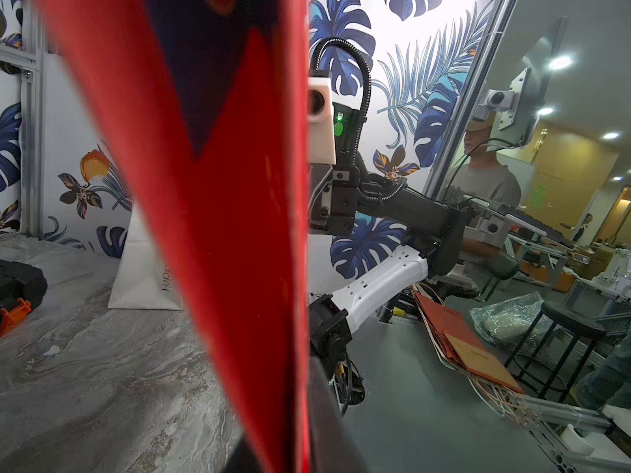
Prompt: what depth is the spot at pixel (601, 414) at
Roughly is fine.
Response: 716 mm

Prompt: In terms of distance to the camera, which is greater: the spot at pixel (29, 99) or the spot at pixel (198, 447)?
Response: the spot at pixel (29, 99)

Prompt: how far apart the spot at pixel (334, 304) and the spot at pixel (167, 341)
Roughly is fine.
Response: 322 mm

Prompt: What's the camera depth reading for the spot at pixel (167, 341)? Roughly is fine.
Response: 492 mm

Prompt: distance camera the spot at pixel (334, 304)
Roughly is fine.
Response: 479 mm

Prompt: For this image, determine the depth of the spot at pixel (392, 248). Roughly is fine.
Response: 811 mm

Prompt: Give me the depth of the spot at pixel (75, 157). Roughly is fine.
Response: 642 mm

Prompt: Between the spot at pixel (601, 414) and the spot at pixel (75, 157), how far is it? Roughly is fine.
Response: 1449 mm

